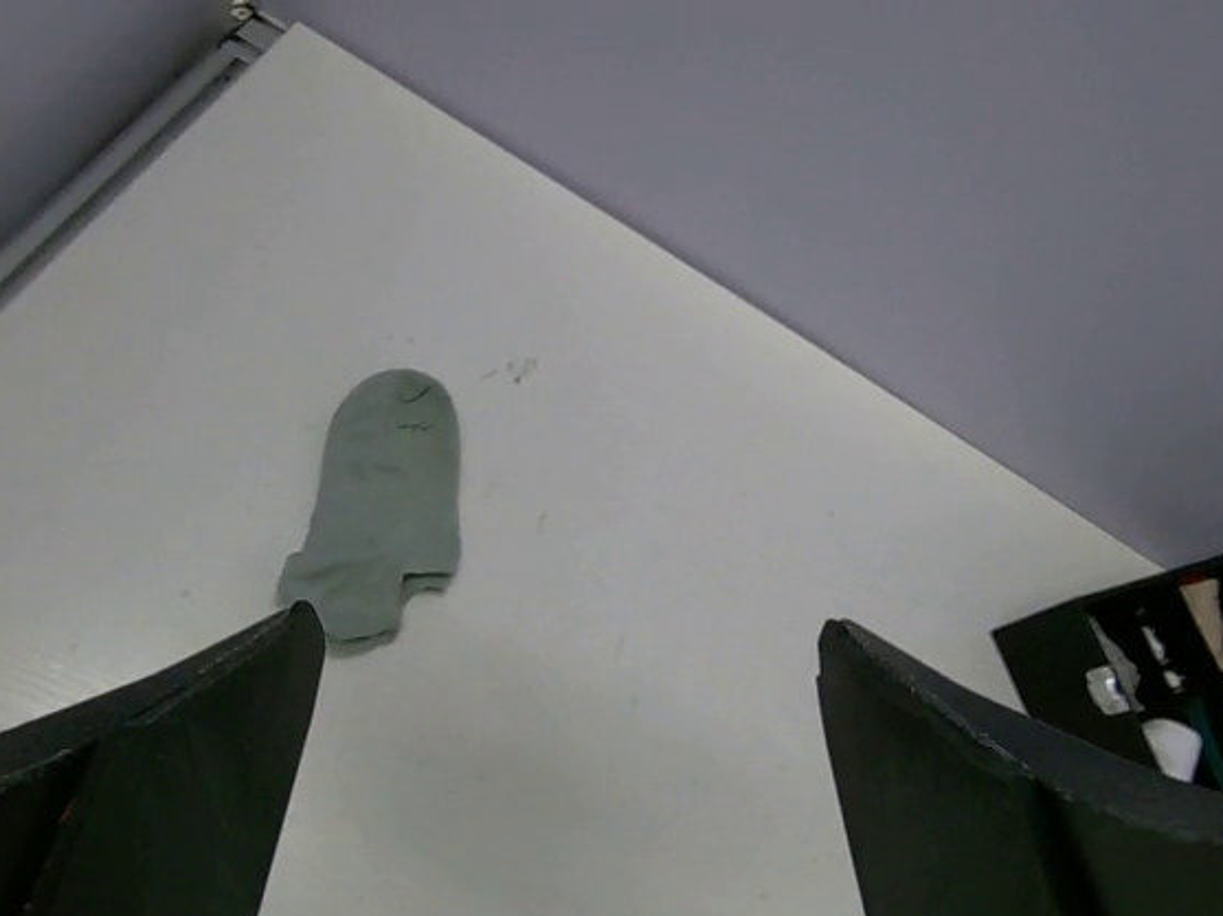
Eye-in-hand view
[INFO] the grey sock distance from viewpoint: 46.2 centimetres
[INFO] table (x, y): (672, 660)
